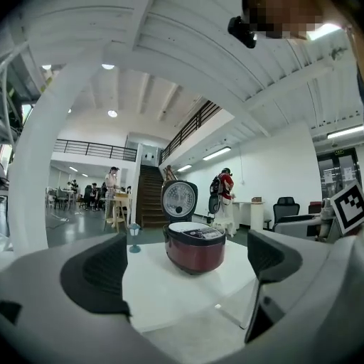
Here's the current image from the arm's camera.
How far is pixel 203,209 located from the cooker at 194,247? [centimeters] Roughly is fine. 406 cm.
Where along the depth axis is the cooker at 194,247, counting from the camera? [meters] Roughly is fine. 0.36 m.
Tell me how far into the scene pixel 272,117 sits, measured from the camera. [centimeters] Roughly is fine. 166 cm.
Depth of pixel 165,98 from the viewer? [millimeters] 4471 mm.
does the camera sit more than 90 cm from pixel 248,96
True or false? True.
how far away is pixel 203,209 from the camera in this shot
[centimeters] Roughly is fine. 424 cm.
